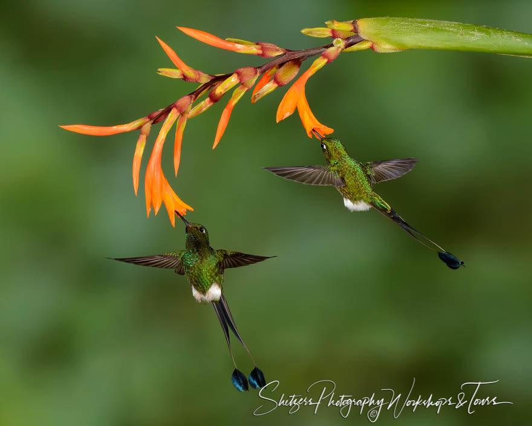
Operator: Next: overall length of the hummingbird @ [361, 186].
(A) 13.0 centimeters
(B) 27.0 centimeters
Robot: A
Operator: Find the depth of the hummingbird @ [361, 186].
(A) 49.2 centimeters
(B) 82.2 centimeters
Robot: A
